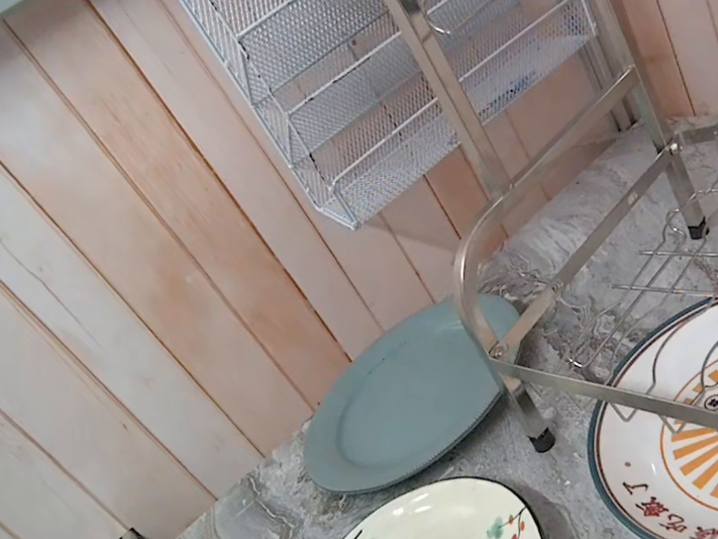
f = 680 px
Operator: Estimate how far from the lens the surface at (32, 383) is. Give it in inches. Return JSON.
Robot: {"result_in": 28.8}
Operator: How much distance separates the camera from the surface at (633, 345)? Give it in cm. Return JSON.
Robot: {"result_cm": 49.1}
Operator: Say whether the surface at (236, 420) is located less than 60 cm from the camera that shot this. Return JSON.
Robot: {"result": false}
